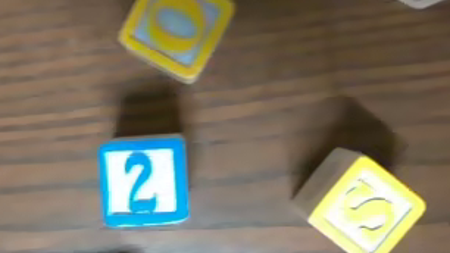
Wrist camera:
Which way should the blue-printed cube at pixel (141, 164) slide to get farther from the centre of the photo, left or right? left
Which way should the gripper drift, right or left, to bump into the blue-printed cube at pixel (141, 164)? left
